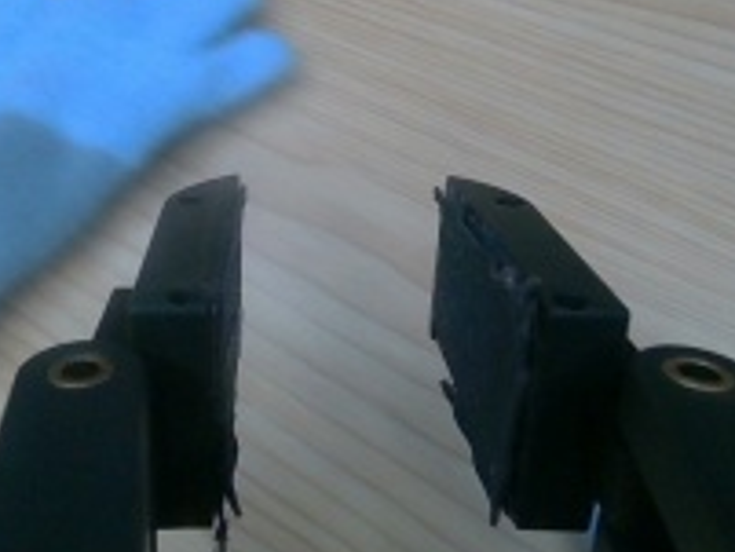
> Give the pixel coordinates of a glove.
<38, 118>
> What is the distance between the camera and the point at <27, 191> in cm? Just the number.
16.7
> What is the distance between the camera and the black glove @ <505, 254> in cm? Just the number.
No black glove visible
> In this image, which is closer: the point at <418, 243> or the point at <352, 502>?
point at <352, 502>
